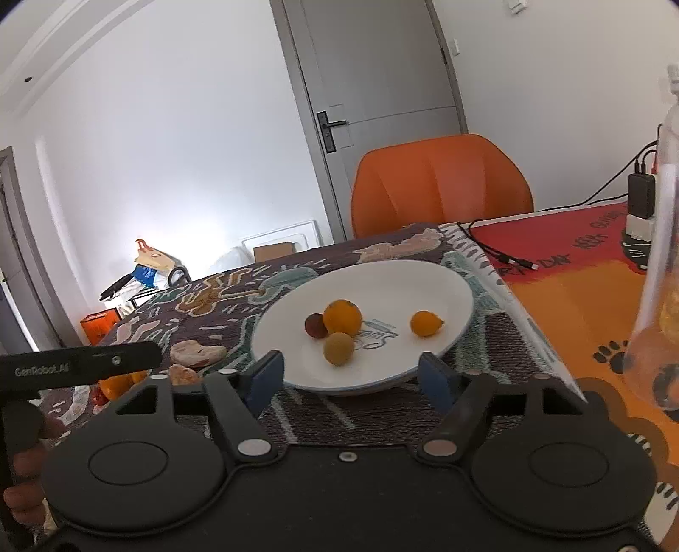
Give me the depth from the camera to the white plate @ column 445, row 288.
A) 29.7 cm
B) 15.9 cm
A) 29.7 cm

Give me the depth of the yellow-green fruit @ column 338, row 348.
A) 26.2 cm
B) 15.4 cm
A) 26.2 cm

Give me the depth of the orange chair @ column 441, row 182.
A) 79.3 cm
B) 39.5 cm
A) 79.3 cm

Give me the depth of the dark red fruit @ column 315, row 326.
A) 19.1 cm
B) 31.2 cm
B) 31.2 cm

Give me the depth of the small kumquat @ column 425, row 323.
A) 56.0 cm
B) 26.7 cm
B) 26.7 cm

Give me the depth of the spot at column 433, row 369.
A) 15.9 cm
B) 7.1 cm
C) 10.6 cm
C) 10.6 cm

